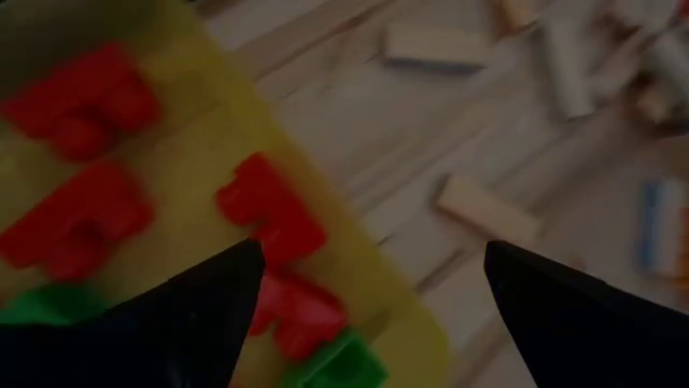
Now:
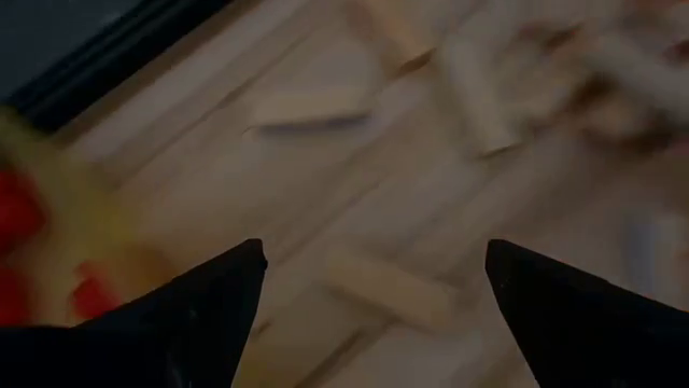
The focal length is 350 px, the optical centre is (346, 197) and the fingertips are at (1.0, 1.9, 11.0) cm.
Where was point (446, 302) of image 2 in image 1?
[532, 230]
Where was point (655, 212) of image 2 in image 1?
[666, 178]
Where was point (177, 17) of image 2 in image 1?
out of view
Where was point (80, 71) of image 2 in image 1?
out of view
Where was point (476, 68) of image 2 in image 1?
[571, 45]
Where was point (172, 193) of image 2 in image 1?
[301, 107]
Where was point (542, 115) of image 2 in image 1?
[610, 95]
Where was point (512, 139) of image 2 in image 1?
[589, 109]
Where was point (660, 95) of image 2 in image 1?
out of view
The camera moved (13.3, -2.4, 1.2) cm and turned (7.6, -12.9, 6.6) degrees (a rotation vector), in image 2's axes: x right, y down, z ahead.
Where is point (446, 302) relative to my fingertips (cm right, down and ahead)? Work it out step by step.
Match in image 1: (532, 230)
Lens distortion: small
Without the rotation = (532, 230) rotated by (-7.6, 12.9, -6.6) degrees = (661, 256)
Shift in x = 661 - 446 = 215 px
Pixels from centre = 661 - 346 = 315 px
Depth = (focal length * move right - pixels from centre * move ahead) / shift = (350 * 13.3 - 315 * 1.2) / 215 = (4655 - 378) / 215 = 4277 / 215 = 19.9 cm
Right of the camera = (x - centre x) * depth / focal length = (446 - 346) * 19.9 / 350 = 5.7 cm
Down from the camera = (y - centre y) * depth / focal length = (302 - 197) * 19.9 / 350 = 6.0 cm
Offset = (right, down, depth) - fingertips = (5.7, 6.0, 19.9) - (1.0, 1.9, 11.0) = (4.7, 4.1, 8.9) cm
If I closed now, would that point be between the fingertips? no
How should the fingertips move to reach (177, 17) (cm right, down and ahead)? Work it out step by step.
Match in image 1: out of view, so can't triangulate
Estimated depth: about 24.9 cm
Right of the camera: about -12.2 cm
Down from the camera: about -12.9 cm
Offset = (right, down, depth) - fingertips = (-12.2, -12.9, 24.9) - (1.0, 1.9, 11.0) = (-13.2, -14.8, 13.9) cm
If I closed now, would that point be between the fingertips? no
